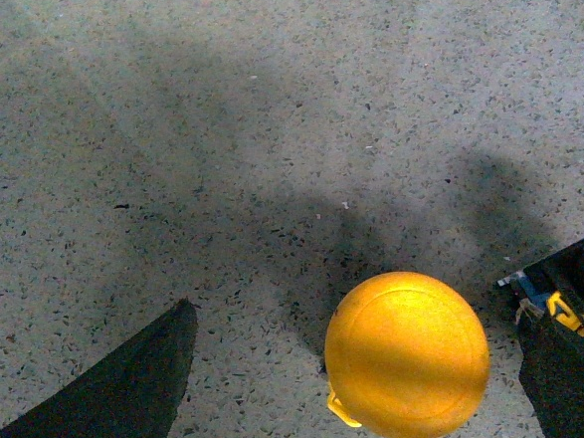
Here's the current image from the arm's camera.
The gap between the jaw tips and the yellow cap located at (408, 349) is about 0.7 in.
